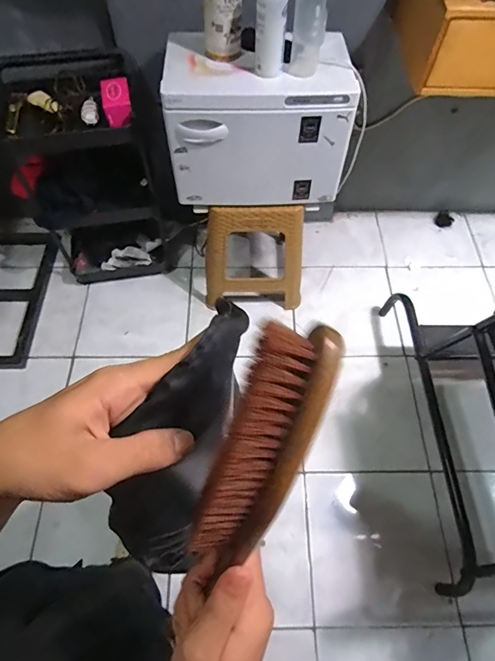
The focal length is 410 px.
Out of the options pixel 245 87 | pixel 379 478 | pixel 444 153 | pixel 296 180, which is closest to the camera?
pixel 245 87

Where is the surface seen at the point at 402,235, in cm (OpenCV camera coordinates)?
(65.9, -40.2, 173.6)

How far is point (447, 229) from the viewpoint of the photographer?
1773 mm

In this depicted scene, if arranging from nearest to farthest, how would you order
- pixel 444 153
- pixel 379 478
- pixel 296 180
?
pixel 296 180 → pixel 379 478 → pixel 444 153

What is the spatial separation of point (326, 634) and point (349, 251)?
4.327 ft

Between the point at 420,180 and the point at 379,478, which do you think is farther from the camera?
the point at 420,180

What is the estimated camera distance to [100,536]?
1189mm

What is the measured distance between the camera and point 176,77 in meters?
0.955

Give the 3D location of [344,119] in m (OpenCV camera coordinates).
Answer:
(0.232, -0.503, 0.975)

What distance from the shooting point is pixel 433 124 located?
4.613ft

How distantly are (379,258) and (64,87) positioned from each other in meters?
1.251

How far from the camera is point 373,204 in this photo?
1762 millimetres

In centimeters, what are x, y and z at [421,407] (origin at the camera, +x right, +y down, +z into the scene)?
(56.9, 25.2, 133.3)

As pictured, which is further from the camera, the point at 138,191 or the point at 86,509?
the point at 138,191

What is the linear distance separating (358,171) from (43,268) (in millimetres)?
1320

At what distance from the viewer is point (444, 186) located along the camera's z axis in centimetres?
164.5

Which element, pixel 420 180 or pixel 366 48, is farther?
pixel 420 180

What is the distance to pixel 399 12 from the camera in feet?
3.523

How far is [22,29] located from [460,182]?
1613 millimetres

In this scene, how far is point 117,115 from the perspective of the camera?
3.545 feet

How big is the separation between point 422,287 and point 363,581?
1060 millimetres

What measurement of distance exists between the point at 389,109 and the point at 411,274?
0.619 meters

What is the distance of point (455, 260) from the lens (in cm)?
167.5
